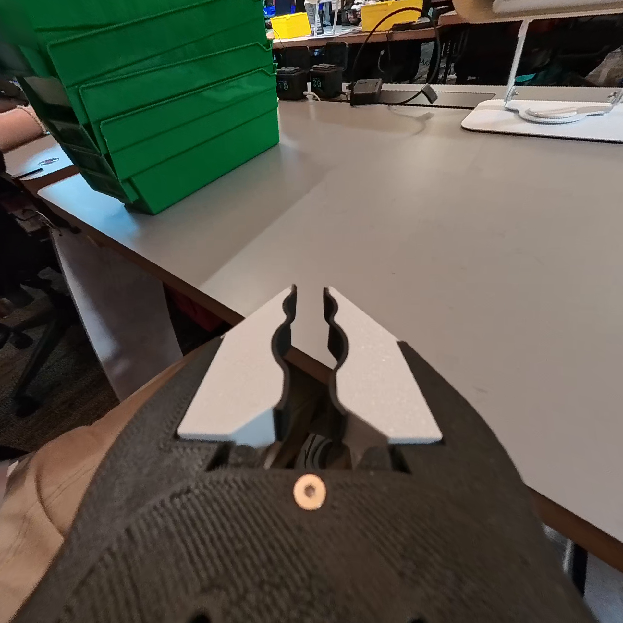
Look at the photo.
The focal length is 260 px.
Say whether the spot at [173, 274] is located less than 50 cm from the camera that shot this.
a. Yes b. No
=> a.
